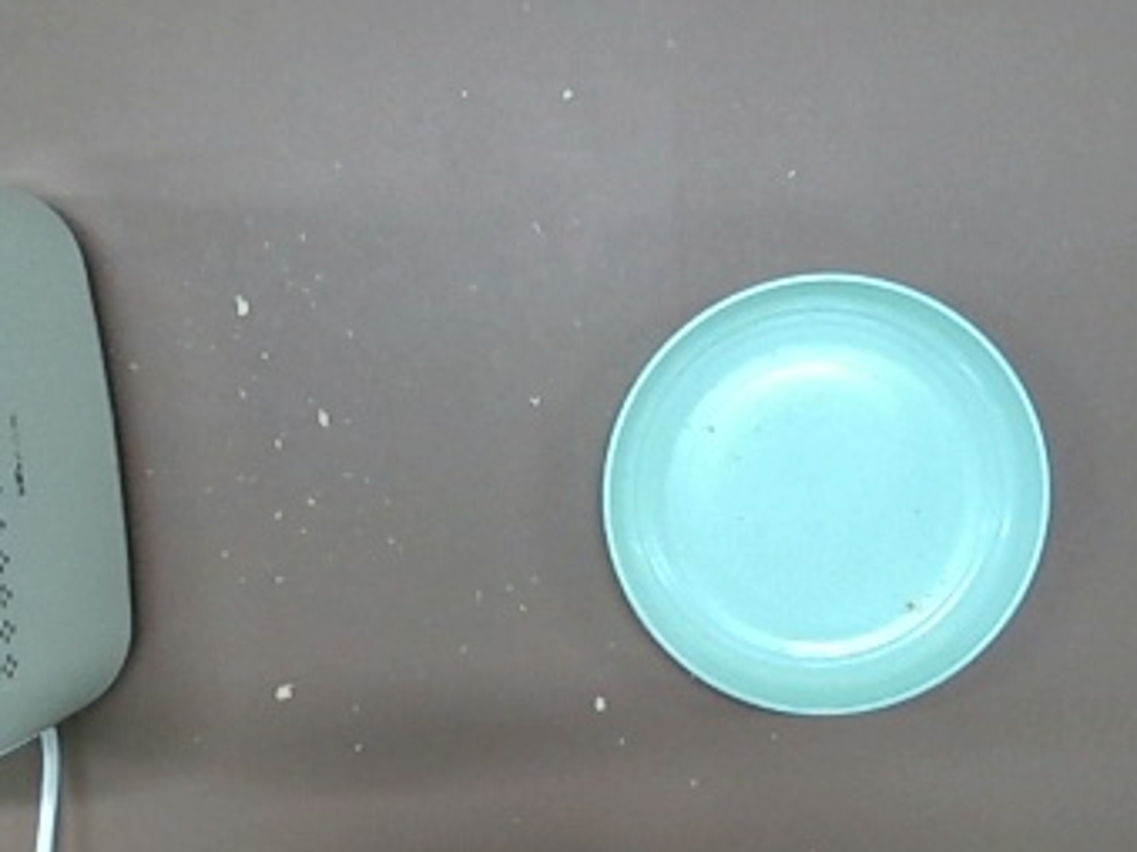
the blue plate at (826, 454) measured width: 19.8cm
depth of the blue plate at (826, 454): 59.7cm
